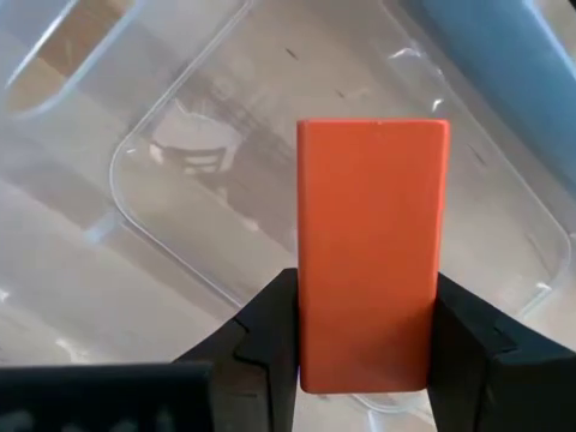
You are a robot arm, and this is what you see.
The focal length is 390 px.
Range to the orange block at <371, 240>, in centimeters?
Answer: Roughly 7.7 centimeters
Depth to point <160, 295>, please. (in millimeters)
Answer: Roughly 167 millimeters
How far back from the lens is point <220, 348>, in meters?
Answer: Roughly 0.064 meters
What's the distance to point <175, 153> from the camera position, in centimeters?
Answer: Roughly 14.8 centimeters
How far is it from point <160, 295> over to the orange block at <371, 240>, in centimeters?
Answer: Roughly 11.7 centimeters
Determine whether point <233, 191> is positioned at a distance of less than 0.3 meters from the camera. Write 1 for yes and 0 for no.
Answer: 1
